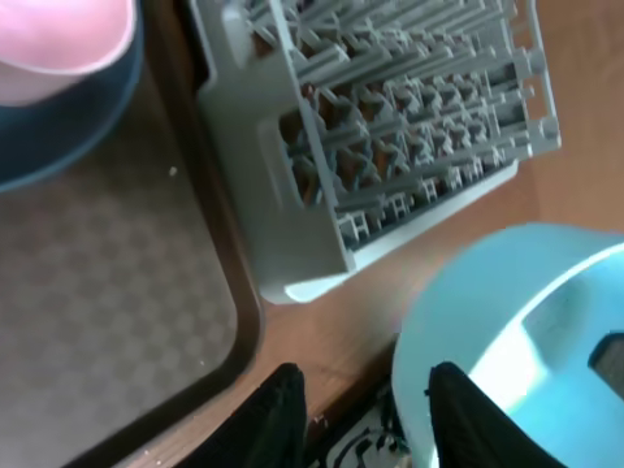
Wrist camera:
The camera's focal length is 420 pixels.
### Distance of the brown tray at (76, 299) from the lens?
About 23.8 cm

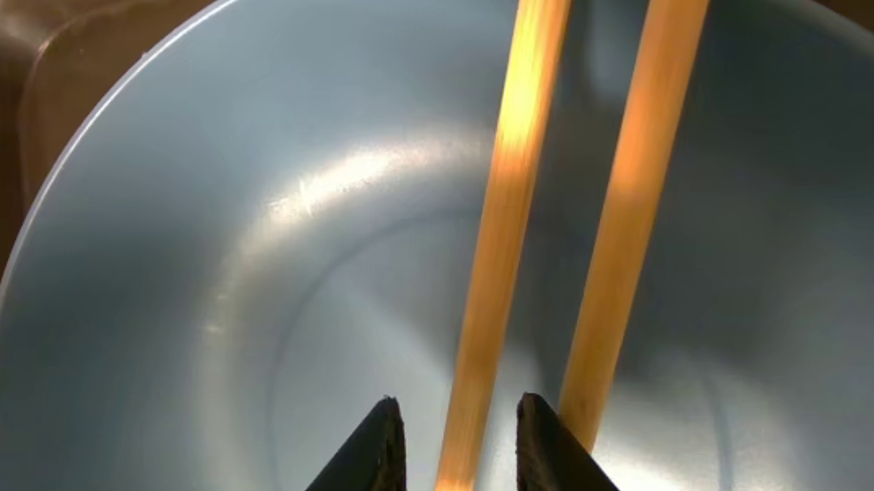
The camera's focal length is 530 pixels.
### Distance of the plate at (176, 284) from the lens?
About 13.7 cm

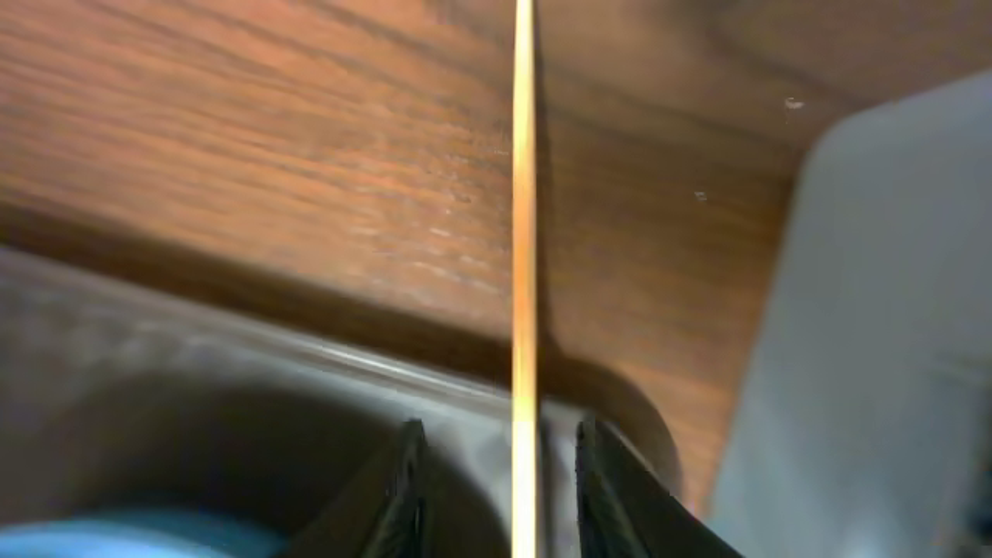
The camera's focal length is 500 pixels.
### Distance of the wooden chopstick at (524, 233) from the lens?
About 16.6 cm

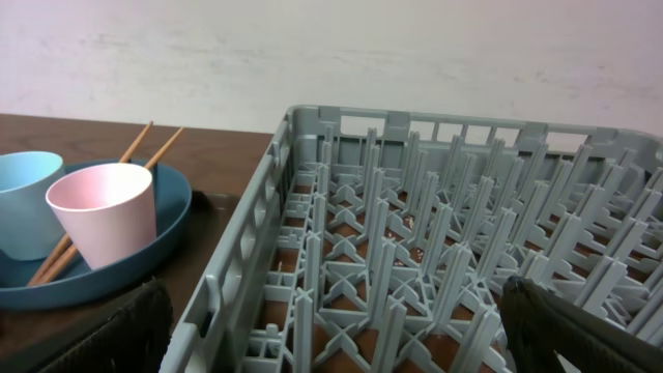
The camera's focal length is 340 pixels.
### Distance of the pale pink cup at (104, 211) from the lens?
About 25.5 cm

